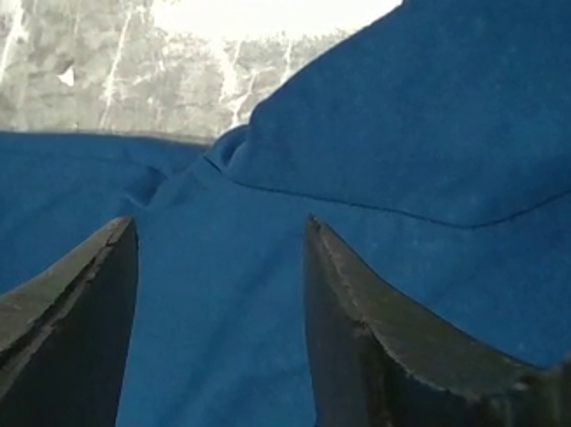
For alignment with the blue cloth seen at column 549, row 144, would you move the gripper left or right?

From what I can see, right.

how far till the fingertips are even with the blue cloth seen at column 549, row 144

5.8cm or so.

